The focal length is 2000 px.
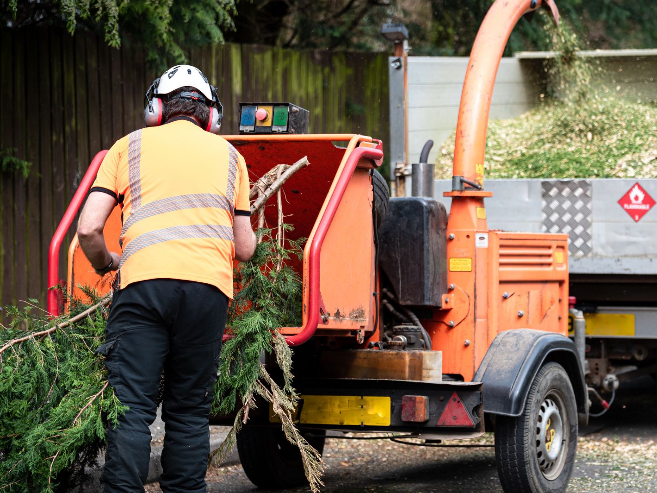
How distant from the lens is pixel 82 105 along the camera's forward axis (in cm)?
1637

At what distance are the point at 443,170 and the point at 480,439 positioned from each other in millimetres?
2321

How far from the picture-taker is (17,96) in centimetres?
1559

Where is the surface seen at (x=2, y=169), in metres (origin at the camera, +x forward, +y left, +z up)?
(15.40, 2.51, 0.59)

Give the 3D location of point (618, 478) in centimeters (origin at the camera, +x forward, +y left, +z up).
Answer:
(1168, -170, -136)

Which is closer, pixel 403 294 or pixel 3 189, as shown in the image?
pixel 403 294

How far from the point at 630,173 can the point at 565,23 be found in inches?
179

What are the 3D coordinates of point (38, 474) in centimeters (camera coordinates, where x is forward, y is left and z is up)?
(726, 105, -83)

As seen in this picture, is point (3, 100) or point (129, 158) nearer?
point (129, 158)

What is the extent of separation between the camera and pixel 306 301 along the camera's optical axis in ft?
26.4

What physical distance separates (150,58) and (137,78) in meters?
0.98

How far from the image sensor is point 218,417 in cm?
950

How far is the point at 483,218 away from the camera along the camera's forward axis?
10.5 metres

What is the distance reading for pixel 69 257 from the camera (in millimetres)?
8807

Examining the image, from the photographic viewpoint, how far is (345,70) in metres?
20.6

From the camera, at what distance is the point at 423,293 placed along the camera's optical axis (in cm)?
983

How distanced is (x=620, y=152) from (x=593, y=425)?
2130 mm

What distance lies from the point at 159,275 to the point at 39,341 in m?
0.97

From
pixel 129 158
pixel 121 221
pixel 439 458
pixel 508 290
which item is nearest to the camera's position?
pixel 129 158

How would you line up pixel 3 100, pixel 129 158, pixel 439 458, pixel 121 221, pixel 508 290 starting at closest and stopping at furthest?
pixel 129 158 → pixel 121 221 → pixel 508 290 → pixel 439 458 → pixel 3 100

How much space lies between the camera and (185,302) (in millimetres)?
7150

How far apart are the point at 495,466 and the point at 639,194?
223 centimetres

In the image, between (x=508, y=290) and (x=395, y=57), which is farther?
(x=395, y=57)
